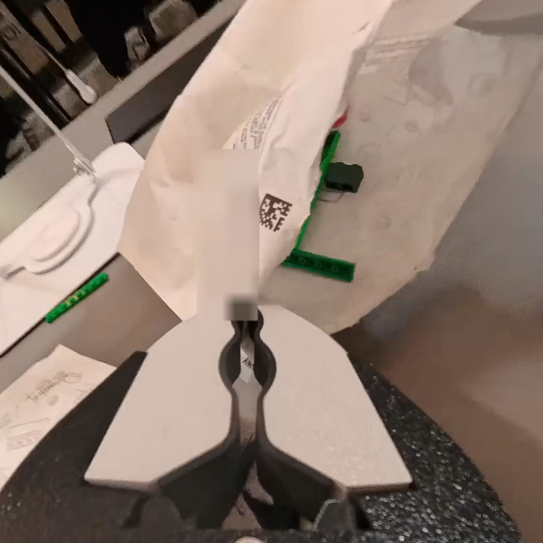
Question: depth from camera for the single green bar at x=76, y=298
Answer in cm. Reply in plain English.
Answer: I'd say 26.9 cm.

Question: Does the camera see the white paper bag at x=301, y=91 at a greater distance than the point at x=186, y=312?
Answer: no

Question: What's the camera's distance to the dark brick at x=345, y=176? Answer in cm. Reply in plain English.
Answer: 12.9 cm, roughly.

